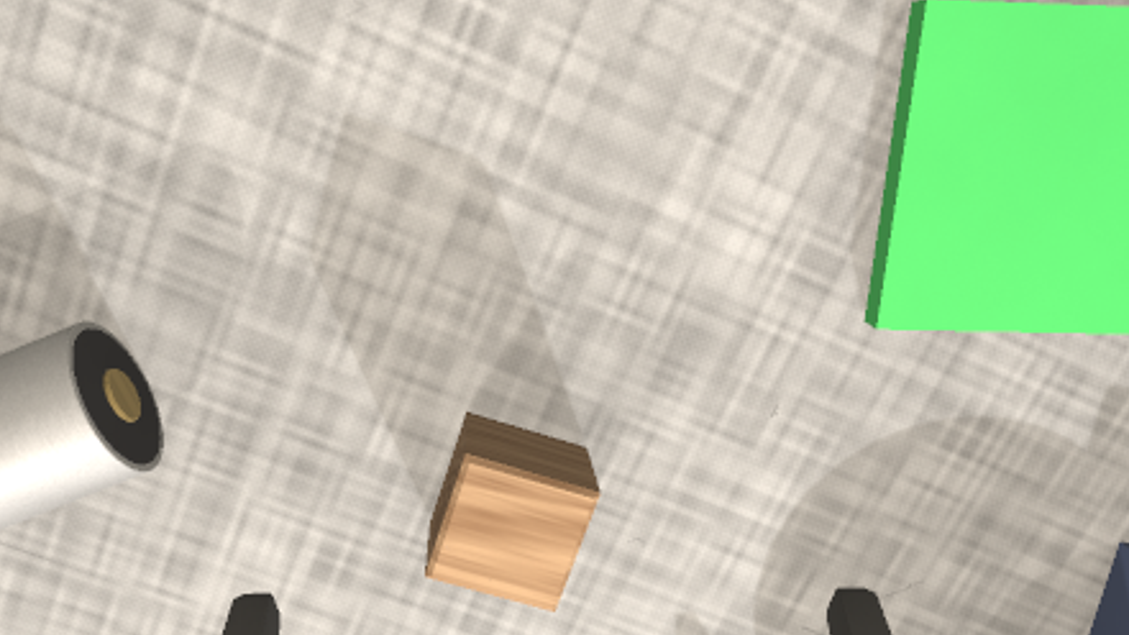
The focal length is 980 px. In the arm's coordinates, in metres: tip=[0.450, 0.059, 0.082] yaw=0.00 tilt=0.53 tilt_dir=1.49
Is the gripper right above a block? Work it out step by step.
Block: at (510, 513)
Going straight down, the gripper lands at: (522, 400)
Gap right in the picture ≈ -0.004 m
Gap up in the picture ≈ -0.015 m
Picture right, in the arm's axes = (cos(yaw), sin(yaw)) = (cos(0.00), sin(0.00)) = (1.000, 0.000)
Picture up, in the arm's axes = (-sin(yaw), cos(yaw)) = (0.000, 1.000)
Move = gap right * picture right + gap up * picture up = -0.004 * (1.000, 0.000) + (-0.015) * (0.000, 1.000) = (-0.004, -0.015) m
New position = tip + move = (0.450, 0.059) + (-0.004, -0.015) = (0.446, 0.044) m
Length of the move = sqrt((-0.004)^2 + (-0.015)^2) = 0.016 m
Lined up (within 0.02 m)? 0.016 < 0.02, so yes
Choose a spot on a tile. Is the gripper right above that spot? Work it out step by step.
Tile: at (1048, 165)
Going straight down, the gripper lands at: (522, 400)
Gap right in the picture ≈ 0.109 m
Gap up in the picture ≈ 0.051 m
Picture right, in the arm's axes = (cos(yaw), sin(yaw)) = (cos(0.00), sin(0.00)) = (1.000, 0.000)
Picture up, in the arm's axes = (-sin(yaw), cos(yaw)) = (0.000, 1.000)
Move = gap right * picture right + gap up * picture up = 0.109 * (1.000, 0.000) + 0.051 * (0.000, 1.000) = (0.109, 0.051) m
New position = tip + move = (0.450, 0.059) + (0.109, 0.051) = (0.559, 0.110) m
Length of the move = sqrt(0.109^2 + 0.051^2) = 0.120 m
Lined up (within 0.02 m)? 0.120 >= 0.02, so no
